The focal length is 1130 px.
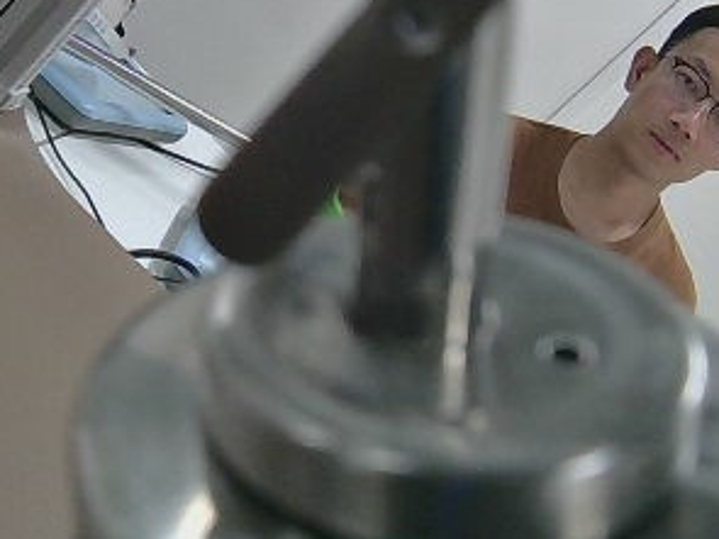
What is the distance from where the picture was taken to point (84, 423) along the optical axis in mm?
153

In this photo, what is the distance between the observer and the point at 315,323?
15.2 cm

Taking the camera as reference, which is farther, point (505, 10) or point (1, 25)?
point (1, 25)

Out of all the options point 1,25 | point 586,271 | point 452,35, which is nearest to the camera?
point 452,35

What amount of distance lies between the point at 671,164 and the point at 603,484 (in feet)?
4.722

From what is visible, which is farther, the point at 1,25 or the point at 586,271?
the point at 1,25

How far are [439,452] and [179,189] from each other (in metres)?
0.987

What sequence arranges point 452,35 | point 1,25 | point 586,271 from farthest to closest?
point 1,25 → point 586,271 → point 452,35

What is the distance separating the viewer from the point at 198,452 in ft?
0.477

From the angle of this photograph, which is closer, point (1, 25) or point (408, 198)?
point (408, 198)

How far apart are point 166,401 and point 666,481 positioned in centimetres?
6.5

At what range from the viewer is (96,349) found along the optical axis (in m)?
0.539

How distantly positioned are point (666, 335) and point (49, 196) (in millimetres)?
511

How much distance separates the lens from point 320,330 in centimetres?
15.1

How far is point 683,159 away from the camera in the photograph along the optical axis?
4.936 feet

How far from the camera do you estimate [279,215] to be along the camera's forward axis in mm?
136

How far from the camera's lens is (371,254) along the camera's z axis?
14.6cm

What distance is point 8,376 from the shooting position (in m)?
0.467

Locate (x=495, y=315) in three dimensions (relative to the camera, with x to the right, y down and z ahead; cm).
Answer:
(1.8, 0.6, 15.4)

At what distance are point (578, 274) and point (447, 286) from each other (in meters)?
0.025

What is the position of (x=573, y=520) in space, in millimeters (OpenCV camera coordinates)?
(25, 29, 133)

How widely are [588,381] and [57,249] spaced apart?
47.3 cm

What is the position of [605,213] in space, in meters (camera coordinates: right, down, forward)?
(0.338, -0.078, 1.588)
